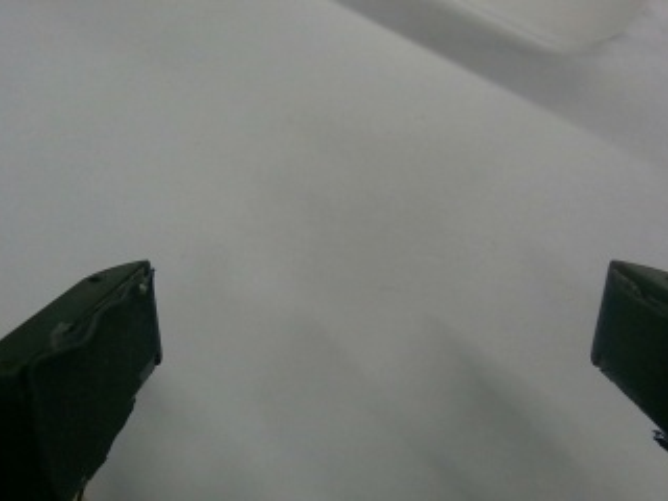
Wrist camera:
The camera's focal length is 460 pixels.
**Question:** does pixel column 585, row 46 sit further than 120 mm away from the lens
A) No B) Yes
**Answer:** B) Yes

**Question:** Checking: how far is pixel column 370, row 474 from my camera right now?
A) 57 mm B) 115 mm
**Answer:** B) 115 mm

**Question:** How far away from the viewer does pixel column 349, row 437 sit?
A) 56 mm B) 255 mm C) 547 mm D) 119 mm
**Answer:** D) 119 mm

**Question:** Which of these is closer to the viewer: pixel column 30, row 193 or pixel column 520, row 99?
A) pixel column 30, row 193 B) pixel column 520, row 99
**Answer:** A) pixel column 30, row 193

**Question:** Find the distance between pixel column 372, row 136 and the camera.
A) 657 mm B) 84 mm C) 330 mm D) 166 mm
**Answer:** D) 166 mm

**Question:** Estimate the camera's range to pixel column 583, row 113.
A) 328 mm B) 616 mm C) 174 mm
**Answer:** C) 174 mm

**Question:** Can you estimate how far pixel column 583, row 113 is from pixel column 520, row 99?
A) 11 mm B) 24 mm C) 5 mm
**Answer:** B) 24 mm

